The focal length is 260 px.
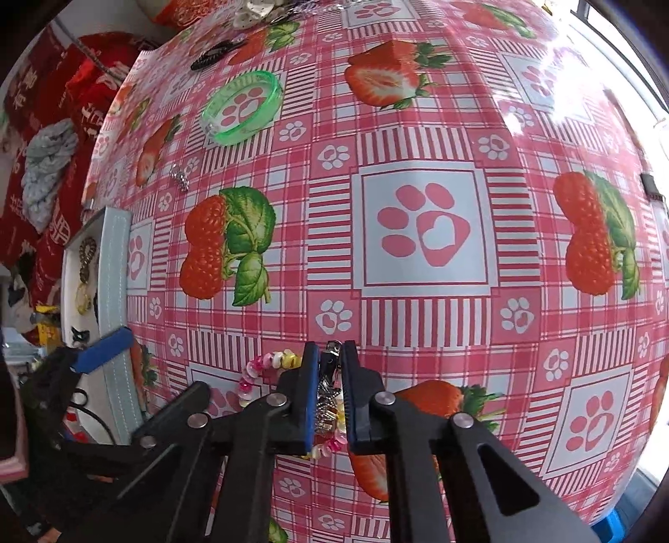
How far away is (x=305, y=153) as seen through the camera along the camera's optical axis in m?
0.148

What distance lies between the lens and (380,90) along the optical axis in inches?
5.27

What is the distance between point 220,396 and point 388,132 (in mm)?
204

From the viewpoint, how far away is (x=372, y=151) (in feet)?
0.438

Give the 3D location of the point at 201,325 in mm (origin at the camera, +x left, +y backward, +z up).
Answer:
(89, -164, -28)

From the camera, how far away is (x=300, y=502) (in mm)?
133

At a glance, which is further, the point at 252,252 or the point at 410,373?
the point at 252,252

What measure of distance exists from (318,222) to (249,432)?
11.2 cm

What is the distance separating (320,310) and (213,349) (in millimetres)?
84

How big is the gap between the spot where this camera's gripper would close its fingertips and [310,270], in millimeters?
47

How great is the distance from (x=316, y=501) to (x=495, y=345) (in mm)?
151

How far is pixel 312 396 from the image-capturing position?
8.3 cm

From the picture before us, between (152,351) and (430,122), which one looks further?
(152,351)

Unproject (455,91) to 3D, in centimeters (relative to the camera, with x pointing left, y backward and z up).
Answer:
(-8.4, -11.7, 12.8)

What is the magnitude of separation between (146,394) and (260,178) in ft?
0.733

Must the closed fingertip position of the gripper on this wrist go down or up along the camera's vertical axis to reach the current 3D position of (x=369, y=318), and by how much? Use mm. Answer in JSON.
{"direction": "up", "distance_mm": 19}

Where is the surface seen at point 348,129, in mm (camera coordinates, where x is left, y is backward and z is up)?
(-13, -140, 97)

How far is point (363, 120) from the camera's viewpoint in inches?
5.38

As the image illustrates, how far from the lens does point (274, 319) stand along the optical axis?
14.6 cm

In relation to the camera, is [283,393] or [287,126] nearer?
[283,393]

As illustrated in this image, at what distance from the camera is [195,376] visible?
0.544 ft

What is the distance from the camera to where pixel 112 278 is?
0.611ft

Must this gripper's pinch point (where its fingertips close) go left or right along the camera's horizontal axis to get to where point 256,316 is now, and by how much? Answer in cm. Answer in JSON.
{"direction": "left", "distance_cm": 4.4}

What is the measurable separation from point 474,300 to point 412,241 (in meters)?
0.043

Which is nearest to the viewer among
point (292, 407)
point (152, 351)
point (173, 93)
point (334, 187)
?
point (292, 407)

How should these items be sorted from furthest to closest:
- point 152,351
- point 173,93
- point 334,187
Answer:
point 173,93
point 152,351
point 334,187

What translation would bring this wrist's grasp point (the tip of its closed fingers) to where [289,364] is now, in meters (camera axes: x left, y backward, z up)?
(0.023, -0.009, -0.008)
